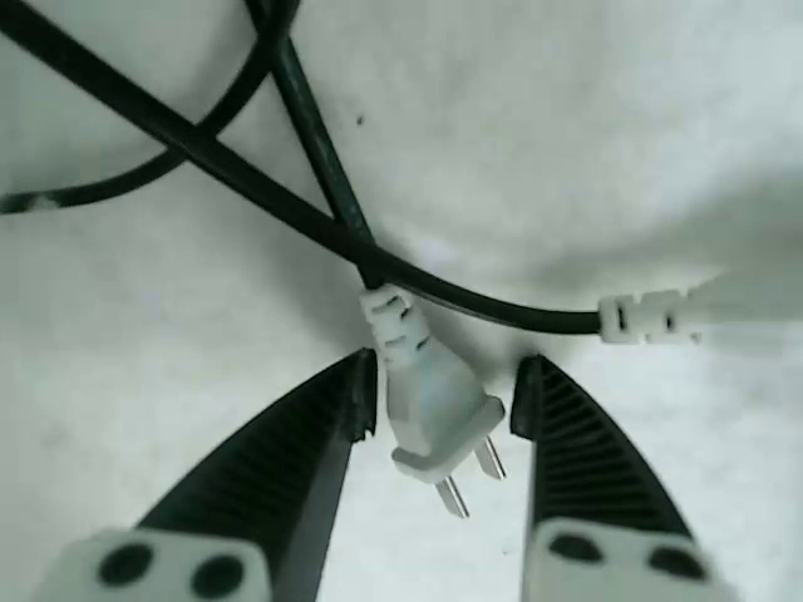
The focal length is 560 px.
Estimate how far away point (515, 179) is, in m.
0.094
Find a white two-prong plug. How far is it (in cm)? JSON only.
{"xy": [432, 409], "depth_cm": 11.3}
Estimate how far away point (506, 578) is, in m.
0.158
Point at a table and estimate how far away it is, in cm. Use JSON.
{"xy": [139, 339], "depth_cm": 12.3}
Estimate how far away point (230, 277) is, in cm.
11.1
